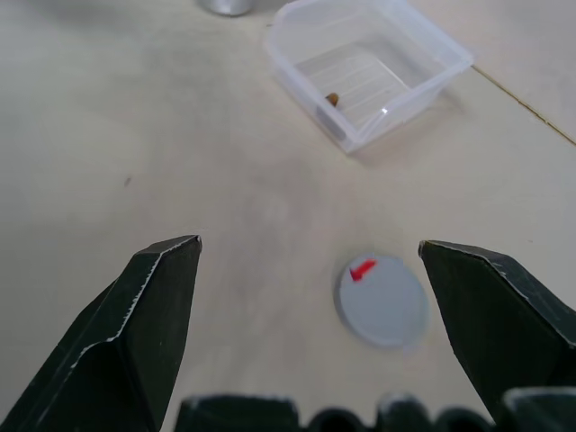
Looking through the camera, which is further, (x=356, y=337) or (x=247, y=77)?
(x=247, y=77)

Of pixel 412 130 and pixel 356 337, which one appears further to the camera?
pixel 412 130

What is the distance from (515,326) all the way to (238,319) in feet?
0.464

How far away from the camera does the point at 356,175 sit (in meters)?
0.242

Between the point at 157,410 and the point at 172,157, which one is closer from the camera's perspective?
the point at 157,410

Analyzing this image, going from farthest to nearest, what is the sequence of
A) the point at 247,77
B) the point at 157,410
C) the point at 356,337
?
the point at 247,77, the point at 356,337, the point at 157,410

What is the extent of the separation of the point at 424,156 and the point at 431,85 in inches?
1.96

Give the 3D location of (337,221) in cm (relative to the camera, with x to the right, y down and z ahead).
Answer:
(3.3, 0.4, 22.3)

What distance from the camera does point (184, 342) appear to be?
8.9 centimetres

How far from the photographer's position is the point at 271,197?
22.3 cm

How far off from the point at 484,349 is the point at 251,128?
205mm

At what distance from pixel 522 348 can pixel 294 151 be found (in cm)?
19.5

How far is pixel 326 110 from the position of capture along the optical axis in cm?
24.5

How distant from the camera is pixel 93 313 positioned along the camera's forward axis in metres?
0.062

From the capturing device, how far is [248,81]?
0.875ft

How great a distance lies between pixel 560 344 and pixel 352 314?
0.141m

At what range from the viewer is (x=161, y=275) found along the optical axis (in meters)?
0.073

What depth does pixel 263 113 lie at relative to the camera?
0.254m

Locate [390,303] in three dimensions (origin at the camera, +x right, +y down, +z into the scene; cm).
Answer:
(6.1, 5.0, 20.1)

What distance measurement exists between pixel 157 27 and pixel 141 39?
0.019 metres

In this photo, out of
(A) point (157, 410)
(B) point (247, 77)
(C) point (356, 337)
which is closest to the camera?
(A) point (157, 410)

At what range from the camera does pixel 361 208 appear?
0.231 m

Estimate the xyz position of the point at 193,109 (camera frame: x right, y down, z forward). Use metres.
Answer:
(-0.062, -0.073, 0.246)
